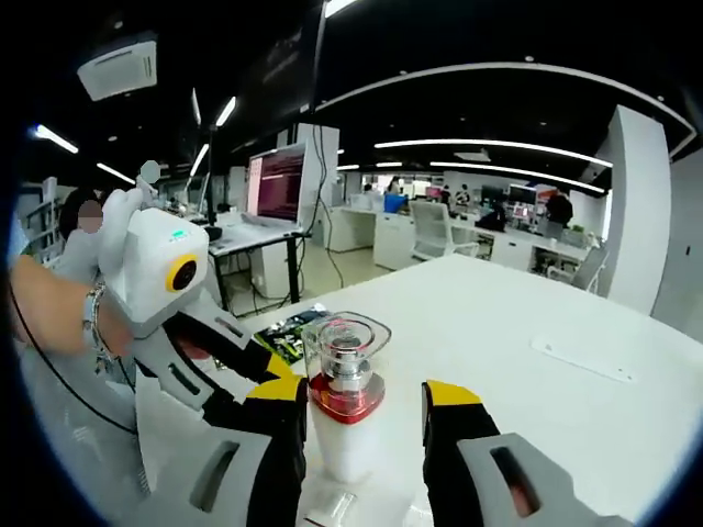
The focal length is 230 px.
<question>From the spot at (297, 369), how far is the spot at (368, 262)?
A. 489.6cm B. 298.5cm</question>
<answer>B. 298.5cm</answer>
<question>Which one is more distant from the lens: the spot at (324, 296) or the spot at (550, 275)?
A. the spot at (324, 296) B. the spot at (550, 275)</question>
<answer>B. the spot at (550, 275)</answer>
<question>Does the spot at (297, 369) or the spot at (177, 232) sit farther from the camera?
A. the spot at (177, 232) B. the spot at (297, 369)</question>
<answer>B. the spot at (297, 369)</answer>
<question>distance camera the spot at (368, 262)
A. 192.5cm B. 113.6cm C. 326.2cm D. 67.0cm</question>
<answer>C. 326.2cm</answer>
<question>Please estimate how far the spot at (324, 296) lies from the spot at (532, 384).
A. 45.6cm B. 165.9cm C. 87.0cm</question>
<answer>A. 45.6cm</answer>
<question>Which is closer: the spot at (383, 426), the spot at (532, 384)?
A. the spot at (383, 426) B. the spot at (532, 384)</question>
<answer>A. the spot at (383, 426)</answer>
